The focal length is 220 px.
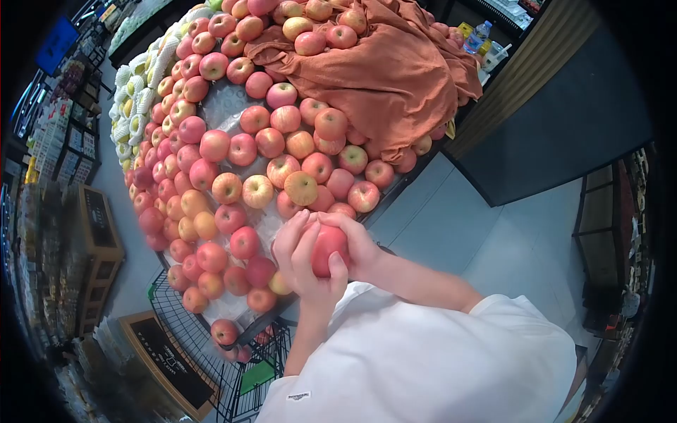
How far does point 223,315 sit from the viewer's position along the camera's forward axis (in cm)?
51.3

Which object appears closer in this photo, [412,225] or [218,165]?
[218,165]

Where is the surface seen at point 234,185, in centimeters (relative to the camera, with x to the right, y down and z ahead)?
(-22.5, -5.7, 46.3)

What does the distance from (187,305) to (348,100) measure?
0.677 metres

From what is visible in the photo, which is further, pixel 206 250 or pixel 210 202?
pixel 210 202

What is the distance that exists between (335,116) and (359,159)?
135mm

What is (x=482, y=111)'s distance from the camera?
0.919 meters

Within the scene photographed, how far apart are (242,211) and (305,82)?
0.368 meters

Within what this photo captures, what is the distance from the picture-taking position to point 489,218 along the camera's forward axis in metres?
1.381

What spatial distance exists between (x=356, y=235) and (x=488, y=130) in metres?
1.267

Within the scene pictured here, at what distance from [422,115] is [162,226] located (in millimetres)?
795

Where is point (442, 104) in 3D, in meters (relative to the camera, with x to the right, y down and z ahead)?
(0.298, -0.283, 0.477)

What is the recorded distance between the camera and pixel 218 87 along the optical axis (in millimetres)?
460

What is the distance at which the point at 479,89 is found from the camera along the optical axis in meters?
0.606

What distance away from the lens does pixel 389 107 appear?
0.473m

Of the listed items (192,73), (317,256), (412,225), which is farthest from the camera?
(412,225)

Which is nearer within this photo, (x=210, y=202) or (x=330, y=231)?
(x=330, y=231)

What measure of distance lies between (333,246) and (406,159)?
36.2 centimetres

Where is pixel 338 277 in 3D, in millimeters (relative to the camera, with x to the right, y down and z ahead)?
(9, 83, 258)

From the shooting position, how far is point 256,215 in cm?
54.9

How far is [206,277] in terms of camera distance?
476mm

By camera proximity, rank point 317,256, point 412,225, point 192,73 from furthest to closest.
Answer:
point 412,225, point 192,73, point 317,256

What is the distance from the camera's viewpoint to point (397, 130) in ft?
1.628
